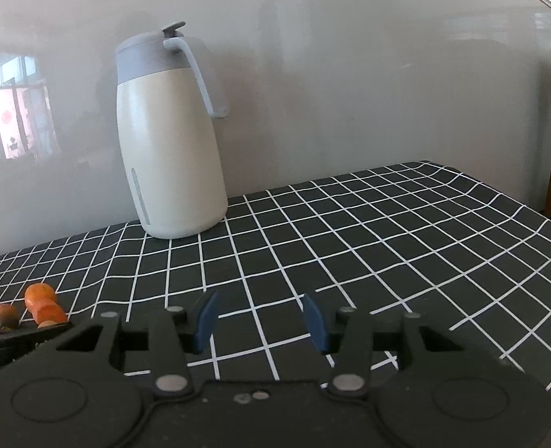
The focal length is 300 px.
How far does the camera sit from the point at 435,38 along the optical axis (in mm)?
458

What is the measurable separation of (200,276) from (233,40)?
34.9 centimetres

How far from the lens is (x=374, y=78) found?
1.530ft

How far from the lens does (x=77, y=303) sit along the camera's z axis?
26.1cm

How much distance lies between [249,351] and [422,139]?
52.5 centimetres

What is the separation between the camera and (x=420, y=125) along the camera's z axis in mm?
522

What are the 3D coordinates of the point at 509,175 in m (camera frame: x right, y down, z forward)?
(0.654, -0.135, 0.641)

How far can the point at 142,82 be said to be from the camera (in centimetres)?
28.7

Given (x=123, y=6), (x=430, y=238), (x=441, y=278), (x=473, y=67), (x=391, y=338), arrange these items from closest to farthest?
(x=391, y=338)
(x=441, y=278)
(x=430, y=238)
(x=123, y=6)
(x=473, y=67)

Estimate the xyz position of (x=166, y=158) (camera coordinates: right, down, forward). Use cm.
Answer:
(-12.3, -7.5, 32.2)

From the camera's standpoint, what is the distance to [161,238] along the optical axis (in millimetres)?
368

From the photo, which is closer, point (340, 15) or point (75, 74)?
point (75, 74)

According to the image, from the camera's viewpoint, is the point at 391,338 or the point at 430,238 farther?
the point at 430,238

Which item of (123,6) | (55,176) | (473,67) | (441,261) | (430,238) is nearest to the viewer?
(441,261)

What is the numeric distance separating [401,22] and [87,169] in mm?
613

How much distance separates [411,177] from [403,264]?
0.253 metres

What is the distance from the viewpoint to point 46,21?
0.291 meters

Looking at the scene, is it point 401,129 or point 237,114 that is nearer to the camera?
point 237,114

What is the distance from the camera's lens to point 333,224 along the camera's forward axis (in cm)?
35.7

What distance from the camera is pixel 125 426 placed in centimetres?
3.9

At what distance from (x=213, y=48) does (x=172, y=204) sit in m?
0.249

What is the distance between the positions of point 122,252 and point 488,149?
794 mm

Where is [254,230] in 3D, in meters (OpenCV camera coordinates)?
(-0.025, 0.008, 0.367)
